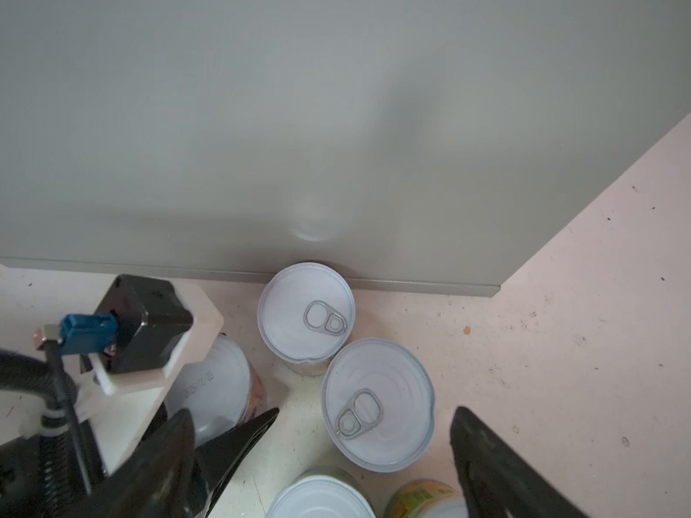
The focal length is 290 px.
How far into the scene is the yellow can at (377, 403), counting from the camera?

About 195 millimeters.

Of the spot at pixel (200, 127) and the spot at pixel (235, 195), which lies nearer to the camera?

The spot at pixel (200, 127).

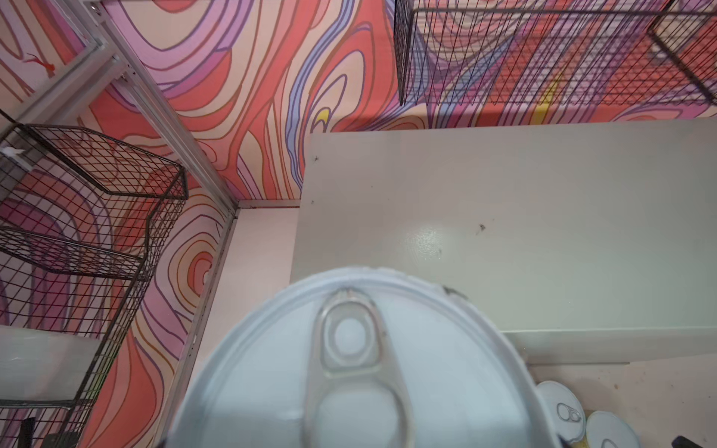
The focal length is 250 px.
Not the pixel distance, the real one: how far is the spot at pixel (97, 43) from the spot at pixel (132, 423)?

About 587 millimeters.

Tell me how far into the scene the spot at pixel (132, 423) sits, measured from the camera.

About 442 millimeters.

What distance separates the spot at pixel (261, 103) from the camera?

About 492 millimeters.

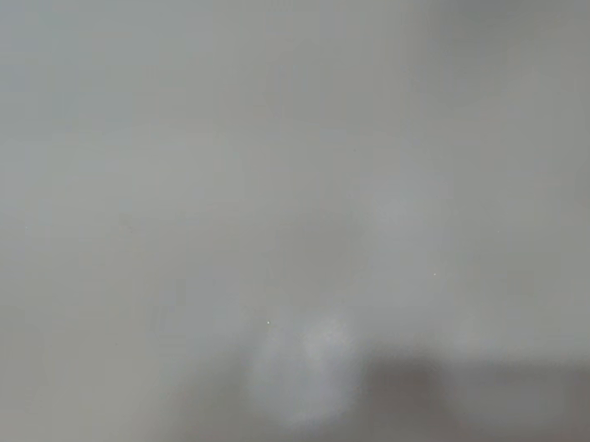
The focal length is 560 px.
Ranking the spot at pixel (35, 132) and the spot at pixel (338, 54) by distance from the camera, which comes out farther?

The spot at pixel (35, 132).

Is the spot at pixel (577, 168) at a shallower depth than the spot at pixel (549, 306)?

Yes.

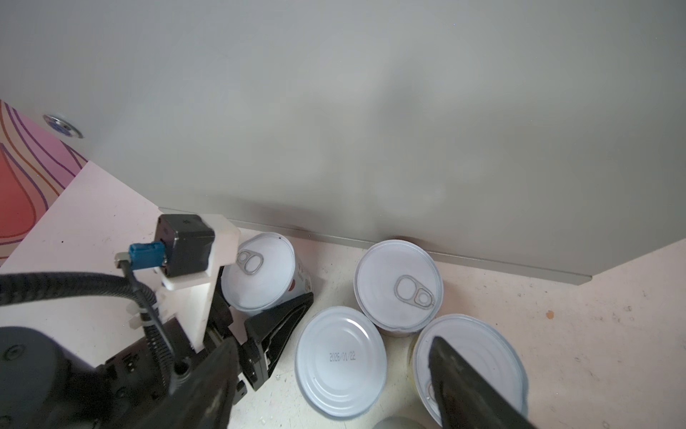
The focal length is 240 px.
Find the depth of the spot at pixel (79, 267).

About 376 millimeters.

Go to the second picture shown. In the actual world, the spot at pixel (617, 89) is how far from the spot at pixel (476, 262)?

About 526 millimeters.

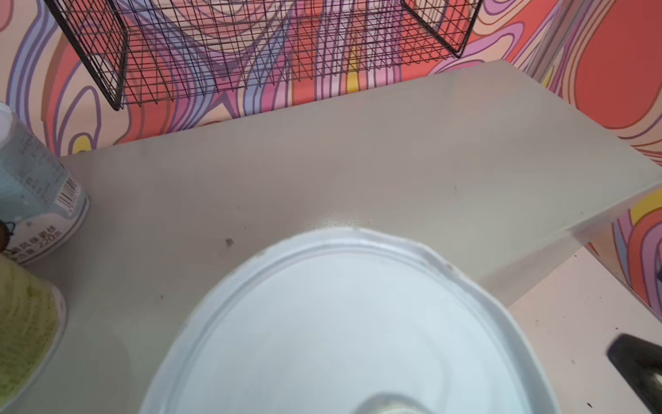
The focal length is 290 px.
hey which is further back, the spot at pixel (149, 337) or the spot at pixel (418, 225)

The spot at pixel (418, 225).

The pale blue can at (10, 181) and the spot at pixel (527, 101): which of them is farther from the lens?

The spot at pixel (527, 101).

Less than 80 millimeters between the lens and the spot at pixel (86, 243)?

No.

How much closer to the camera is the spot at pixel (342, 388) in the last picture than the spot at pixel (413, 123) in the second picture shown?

454 millimeters.

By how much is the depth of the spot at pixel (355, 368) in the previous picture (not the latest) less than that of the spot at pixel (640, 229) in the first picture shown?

142 millimeters.

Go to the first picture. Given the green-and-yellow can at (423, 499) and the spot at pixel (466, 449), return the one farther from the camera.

The green-and-yellow can at (423, 499).

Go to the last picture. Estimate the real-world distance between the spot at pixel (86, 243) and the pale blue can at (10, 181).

About 50 millimeters.

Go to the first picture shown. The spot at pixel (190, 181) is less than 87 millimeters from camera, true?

No.

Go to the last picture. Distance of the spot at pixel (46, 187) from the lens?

About 181 millimeters.

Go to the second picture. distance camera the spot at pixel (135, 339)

About 448 millimeters.

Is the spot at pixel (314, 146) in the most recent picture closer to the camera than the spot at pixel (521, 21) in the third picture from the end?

No.

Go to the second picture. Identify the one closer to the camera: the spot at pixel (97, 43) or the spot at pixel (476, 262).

The spot at pixel (476, 262).

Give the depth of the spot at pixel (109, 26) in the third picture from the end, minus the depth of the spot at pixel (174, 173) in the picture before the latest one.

-162 millimeters.

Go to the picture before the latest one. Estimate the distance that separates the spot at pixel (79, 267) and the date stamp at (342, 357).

About 441 millimeters.

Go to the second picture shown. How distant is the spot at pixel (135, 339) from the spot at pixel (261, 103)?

About 466 millimeters.

